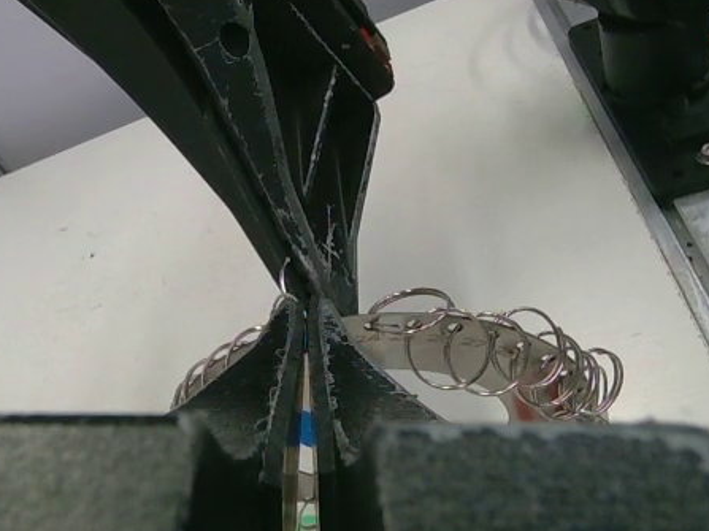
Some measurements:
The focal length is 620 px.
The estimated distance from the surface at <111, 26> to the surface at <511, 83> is 395 mm.
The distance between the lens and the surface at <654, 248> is 356 mm.
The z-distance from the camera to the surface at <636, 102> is 413 mm.
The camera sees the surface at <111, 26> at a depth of 155 mm.
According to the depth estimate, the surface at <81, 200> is 641 mm from the camera.
